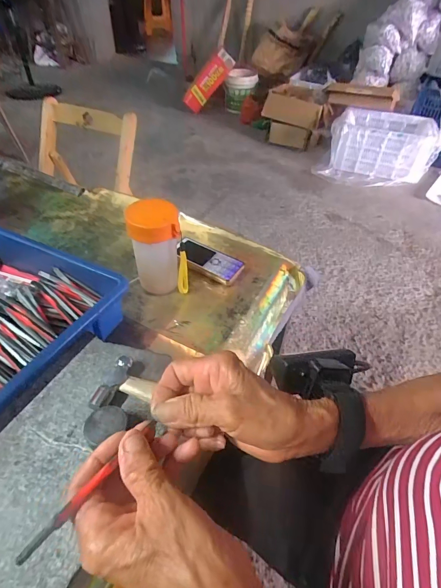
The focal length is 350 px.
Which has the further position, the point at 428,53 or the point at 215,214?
the point at 428,53

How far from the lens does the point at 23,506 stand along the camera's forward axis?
0.28 meters

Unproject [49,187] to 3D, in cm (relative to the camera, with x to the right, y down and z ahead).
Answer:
(-35.7, -22.2, 72.4)

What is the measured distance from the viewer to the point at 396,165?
1.91 metres

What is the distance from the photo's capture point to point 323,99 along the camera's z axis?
6.716 ft

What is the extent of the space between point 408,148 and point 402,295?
97.3 centimetres

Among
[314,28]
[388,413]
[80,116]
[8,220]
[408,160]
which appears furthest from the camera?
[314,28]

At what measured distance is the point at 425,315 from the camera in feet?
4.11

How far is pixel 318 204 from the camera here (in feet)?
5.95

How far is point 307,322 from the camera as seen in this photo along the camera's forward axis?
1.23m

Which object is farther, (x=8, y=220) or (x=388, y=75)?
(x=388, y=75)

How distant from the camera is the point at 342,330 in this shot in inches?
47.65

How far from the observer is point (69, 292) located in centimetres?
46.4

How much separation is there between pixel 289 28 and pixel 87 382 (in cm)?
274.7

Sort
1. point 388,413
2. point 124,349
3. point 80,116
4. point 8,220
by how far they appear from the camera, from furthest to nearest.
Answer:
point 80,116
point 8,220
point 124,349
point 388,413

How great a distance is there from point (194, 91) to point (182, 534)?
107.28 inches

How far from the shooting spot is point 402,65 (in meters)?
2.03

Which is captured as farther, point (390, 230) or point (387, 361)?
point (390, 230)

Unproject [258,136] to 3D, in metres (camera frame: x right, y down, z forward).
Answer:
(0.251, -1.038, 2.288)

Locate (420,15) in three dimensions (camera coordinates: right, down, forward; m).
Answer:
(1.063, -1.481, 1.843)

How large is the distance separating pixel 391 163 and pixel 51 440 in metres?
2.11

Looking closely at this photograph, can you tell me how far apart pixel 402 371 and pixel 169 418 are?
3.484 ft

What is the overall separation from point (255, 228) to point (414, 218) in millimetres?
804
